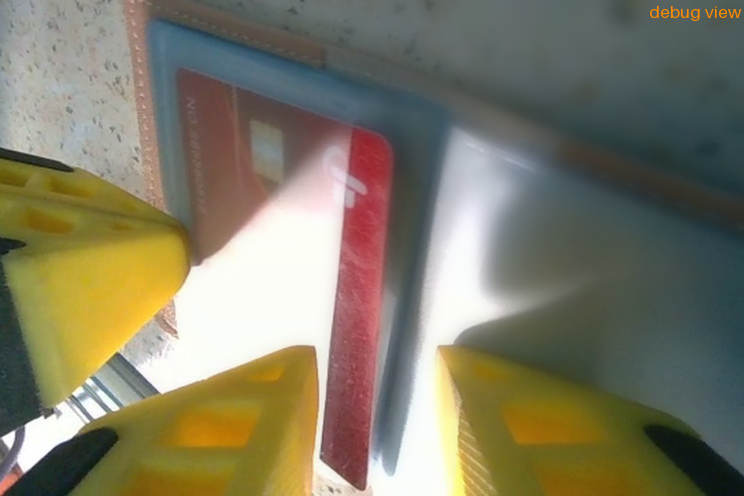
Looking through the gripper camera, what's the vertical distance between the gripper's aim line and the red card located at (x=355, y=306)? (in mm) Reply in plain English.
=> Move 5 mm up.
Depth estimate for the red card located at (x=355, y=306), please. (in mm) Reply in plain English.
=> 102 mm.
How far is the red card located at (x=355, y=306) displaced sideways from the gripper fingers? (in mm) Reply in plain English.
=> It's 4 mm to the left.
